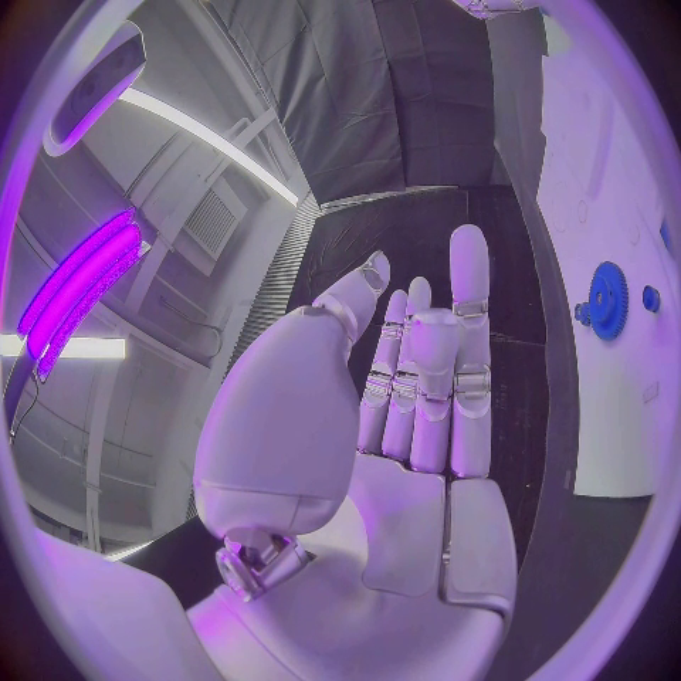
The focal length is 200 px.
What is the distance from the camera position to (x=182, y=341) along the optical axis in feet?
4.331

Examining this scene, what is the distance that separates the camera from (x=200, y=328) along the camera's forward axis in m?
1.426

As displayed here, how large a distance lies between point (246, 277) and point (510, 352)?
194.8 cm

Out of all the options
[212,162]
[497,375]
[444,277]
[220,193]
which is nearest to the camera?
[497,375]

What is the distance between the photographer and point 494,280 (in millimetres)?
683

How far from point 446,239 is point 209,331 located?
5.973 ft

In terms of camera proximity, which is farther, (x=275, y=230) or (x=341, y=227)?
(x=275, y=230)

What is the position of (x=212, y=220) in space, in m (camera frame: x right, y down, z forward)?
(-1.246, -0.916, 1.430)

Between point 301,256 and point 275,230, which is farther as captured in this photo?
point 275,230

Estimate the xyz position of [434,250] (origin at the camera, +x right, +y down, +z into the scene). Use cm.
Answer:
(43.9, -35.4, 83.5)

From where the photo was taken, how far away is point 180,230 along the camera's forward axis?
122.3cm

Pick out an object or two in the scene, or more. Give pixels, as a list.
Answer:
- gear (606,298)

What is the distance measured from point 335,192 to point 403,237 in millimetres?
641

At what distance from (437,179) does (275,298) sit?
1.223 m

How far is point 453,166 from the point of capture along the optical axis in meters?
0.857

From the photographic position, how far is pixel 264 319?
4.005 ft

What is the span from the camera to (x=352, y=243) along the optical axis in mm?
1088

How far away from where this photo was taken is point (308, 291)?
1106mm
